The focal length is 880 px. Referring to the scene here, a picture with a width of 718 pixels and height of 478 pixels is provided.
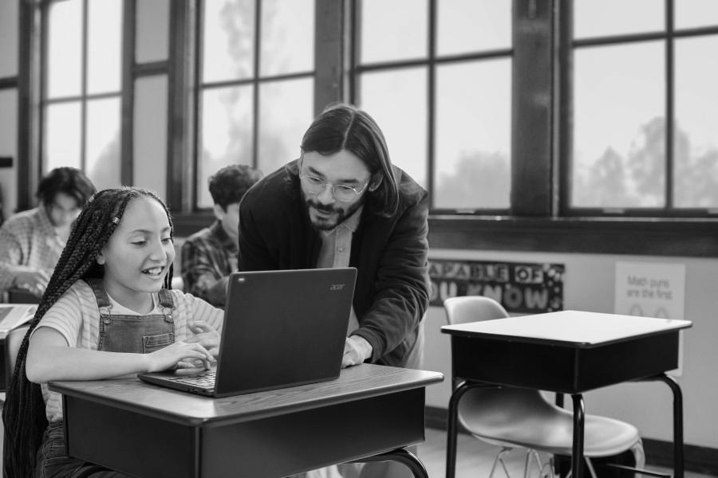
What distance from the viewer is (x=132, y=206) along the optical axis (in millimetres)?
1951

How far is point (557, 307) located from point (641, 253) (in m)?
0.46

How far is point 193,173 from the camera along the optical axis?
5.91m

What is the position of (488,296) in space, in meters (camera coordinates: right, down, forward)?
(0.62, 0.28, 4.26)

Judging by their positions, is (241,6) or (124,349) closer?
(124,349)

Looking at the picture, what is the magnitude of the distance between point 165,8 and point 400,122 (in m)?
2.18

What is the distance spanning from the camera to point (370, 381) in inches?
67.3

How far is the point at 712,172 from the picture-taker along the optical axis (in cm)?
380

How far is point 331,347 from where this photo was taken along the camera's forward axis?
5.48ft

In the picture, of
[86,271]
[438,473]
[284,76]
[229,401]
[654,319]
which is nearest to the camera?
[229,401]

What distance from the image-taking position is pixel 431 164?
15.2ft

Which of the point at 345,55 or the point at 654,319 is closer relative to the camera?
the point at 654,319

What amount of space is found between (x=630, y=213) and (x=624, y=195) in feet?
0.35

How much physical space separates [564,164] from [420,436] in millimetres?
2628

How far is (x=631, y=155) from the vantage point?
13.1 ft

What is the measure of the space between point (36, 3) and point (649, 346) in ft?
19.4

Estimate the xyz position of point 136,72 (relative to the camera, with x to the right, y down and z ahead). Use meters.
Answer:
(-1.57, -1.17, 6.21)

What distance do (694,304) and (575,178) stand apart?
32.6 inches

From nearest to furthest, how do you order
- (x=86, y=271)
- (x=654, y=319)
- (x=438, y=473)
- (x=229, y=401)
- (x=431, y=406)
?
1. (x=229, y=401)
2. (x=86, y=271)
3. (x=654, y=319)
4. (x=438, y=473)
5. (x=431, y=406)

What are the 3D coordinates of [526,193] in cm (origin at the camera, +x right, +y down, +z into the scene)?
(80, -21, 420)

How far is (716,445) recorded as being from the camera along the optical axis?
3.66 m

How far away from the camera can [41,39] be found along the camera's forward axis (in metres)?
7.02

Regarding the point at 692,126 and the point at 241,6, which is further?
the point at 241,6
